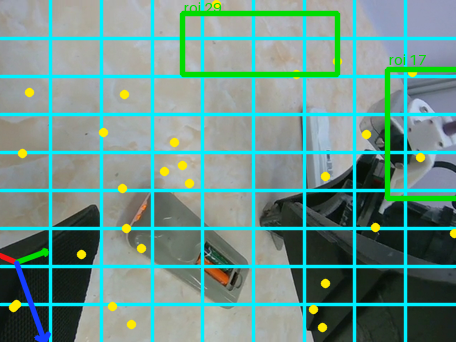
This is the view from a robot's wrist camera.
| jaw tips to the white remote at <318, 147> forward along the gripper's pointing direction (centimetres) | 19.8 |
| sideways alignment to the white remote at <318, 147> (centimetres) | right: 15.9 |
